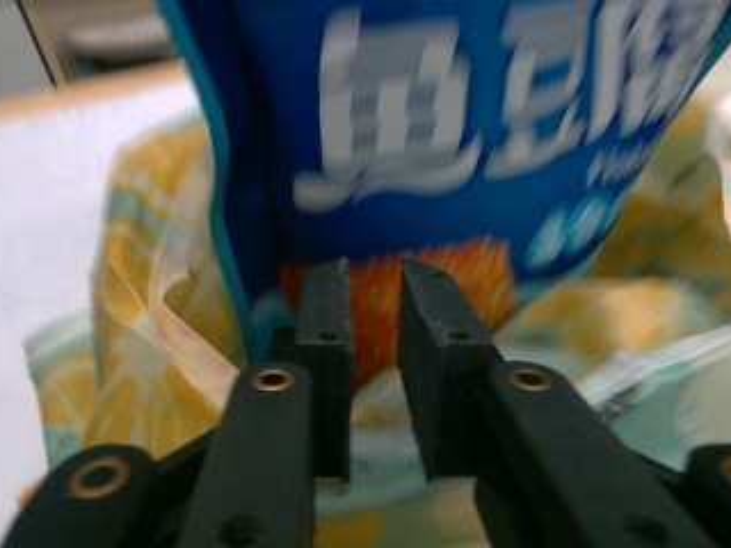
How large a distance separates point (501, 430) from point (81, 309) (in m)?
0.244

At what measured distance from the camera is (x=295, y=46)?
3.91 inches

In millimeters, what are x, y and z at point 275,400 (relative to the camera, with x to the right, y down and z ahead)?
(-12, 17, 64)

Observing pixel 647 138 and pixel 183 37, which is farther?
pixel 647 138

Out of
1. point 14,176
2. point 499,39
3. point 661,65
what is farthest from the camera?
point 14,176

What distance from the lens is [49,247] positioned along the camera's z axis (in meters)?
0.275

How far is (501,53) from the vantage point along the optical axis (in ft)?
0.375

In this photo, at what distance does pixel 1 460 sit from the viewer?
19.2 centimetres

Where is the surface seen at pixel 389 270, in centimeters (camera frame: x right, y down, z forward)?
(0.6, -0.1, 13.0)

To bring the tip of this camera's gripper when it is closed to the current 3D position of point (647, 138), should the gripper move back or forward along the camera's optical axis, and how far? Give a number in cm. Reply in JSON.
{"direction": "forward", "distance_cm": 3.7}

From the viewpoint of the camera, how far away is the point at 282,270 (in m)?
0.146

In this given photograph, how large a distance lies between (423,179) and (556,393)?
7.4cm

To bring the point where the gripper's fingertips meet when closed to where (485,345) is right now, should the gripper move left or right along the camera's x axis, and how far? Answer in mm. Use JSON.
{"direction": "right", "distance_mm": 18}

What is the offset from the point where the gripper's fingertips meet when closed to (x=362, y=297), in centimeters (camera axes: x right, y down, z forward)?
(-0.1, 0.4, 2.1)

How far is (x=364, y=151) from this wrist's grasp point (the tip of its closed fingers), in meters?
0.032

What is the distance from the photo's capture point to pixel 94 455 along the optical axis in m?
0.058

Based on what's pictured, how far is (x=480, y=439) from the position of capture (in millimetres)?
78

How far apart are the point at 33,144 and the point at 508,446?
1.330 ft

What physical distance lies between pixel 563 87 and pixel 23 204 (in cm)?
32.0

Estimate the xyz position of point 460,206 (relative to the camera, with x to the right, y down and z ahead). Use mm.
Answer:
(25, -18, 137)

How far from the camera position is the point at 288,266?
0.144 meters

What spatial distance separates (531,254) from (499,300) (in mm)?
18

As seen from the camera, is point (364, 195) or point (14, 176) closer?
point (364, 195)

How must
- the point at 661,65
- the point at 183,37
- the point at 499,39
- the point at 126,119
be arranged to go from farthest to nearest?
the point at 126,119
the point at 661,65
the point at 499,39
the point at 183,37

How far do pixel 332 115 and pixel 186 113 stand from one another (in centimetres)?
31.9

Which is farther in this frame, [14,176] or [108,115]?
[108,115]

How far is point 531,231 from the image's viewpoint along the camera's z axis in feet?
0.495
